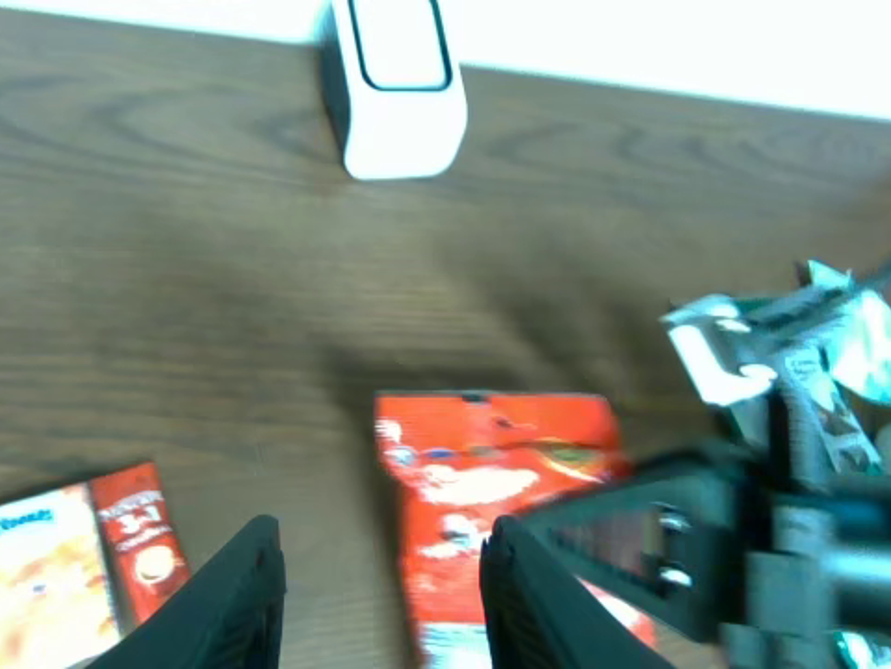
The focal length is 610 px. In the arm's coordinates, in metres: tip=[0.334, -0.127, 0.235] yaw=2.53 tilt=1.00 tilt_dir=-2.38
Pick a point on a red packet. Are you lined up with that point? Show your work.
Red packet: pixel (127, 491)
Spot straight below the gripper: (231, 630)
Gap right in the image ≈ -0.061 m
Gap up in the image ≈ 0.061 m
Image right, in the arm's axes = (cos(yaw), sin(yaw)) = (cos(2.53), sin(2.53)) = (-0.819, 0.574)
Image up, in the arm's axes = (-sin(yaw), cos(yaw)) = (-0.574, -0.819)
Move = gap right · image right + gap up · image up = -0.061 · (-0.819, 0.574) + 0.061 · (-0.574, -0.819) = (0.015, -0.085) m
Target = tip + move = (0.334, -0.127) + (0.015, -0.085) = (0.349, -0.212) m
Distance to move = √(0.015² + (-0.085)²) = 0.086 m
Lined up (within 0.02 m)? 0.086 ≥ 0.02, so no
